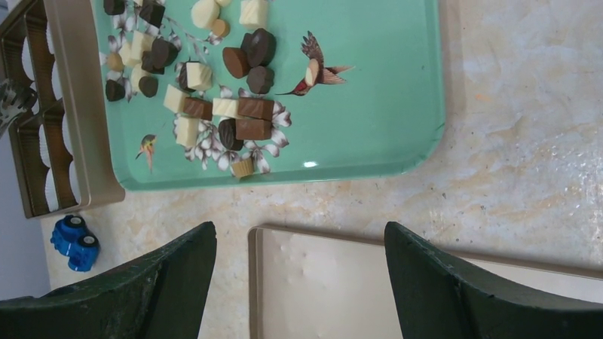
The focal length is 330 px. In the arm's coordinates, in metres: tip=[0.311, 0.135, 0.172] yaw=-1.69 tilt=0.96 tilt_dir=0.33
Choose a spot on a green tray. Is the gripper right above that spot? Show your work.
Green tray: pixel (359, 129)
Spot straight below the gripper: (397, 201)
Offset right in the image ≈ -0.033 m
Offset up in the image ≈ 0.063 m
Image right, in the arm's axes = (cos(yaw), sin(yaw)) = (cos(-1.69), sin(-1.69)) = (-0.119, -0.993)
Image up, in the arm's axes = (-sin(yaw), cos(yaw)) = (0.993, -0.119)
Move = offset right × image right + offset up × image up = -0.033 × (-0.119, -0.993) + 0.063 × (0.993, -0.119) = (0.066, 0.025) m
New position = tip + move = (0.311, 0.135) + (0.066, 0.025) = (0.377, 0.160) m
Distance to move = √(0.066² + 0.025²) = 0.071 m
Lined up (within 0.02 m)? 0.071 ≥ 0.02, so no
